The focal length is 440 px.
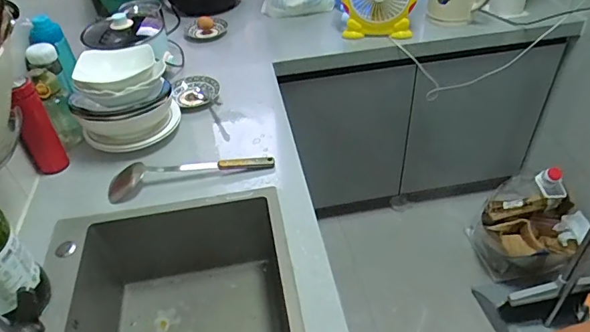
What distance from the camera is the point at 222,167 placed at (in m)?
0.98

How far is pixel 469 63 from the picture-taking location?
1619 mm

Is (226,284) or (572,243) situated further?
(572,243)

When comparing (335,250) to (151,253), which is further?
(335,250)

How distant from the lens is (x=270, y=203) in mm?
931

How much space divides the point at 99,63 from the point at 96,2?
2.899 ft

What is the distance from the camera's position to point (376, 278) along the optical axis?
5.899 feet

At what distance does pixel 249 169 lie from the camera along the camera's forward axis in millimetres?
983

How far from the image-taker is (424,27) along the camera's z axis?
1552 millimetres

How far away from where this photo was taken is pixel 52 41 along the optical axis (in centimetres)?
114.0

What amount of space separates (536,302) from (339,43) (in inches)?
44.74

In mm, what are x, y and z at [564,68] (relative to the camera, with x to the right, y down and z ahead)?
(1046, -377, 1722)

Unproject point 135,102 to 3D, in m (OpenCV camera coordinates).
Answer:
(-0.367, -0.147, 1.021)

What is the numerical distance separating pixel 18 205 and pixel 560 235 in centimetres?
169.7

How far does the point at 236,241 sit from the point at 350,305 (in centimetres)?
87.8

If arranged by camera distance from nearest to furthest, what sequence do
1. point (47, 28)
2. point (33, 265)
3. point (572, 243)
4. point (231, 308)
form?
point (33, 265), point (231, 308), point (47, 28), point (572, 243)

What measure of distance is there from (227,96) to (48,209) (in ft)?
2.66

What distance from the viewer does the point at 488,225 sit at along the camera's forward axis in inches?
63.51

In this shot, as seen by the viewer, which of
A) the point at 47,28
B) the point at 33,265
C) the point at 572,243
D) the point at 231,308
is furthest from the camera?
the point at 572,243

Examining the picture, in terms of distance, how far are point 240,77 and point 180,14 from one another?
16.66 inches

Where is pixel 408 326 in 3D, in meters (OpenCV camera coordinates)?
(0.449, 0.636, 1.757)

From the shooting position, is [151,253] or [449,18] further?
[449,18]

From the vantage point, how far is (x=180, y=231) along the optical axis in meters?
0.99
